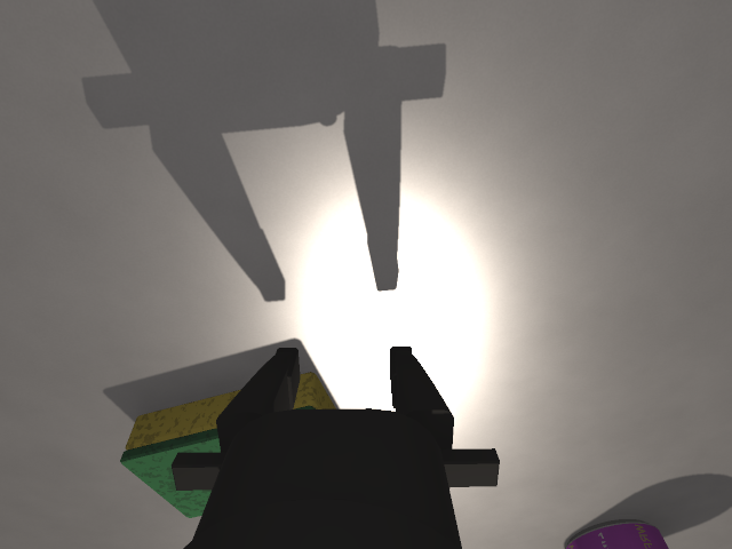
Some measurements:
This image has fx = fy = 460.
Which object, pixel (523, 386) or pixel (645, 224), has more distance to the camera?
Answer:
Pixel (523, 386) is further away.
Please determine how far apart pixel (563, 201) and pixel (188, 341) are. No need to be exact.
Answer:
It comes to 17 centimetres.
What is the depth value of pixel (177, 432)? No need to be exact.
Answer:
It's roughly 22 centimetres from the lens.
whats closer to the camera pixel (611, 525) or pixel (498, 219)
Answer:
Pixel (498, 219) is closer.
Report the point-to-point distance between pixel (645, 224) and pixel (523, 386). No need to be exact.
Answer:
It comes to 10 centimetres.
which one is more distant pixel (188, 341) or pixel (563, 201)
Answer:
My answer is pixel (188, 341).
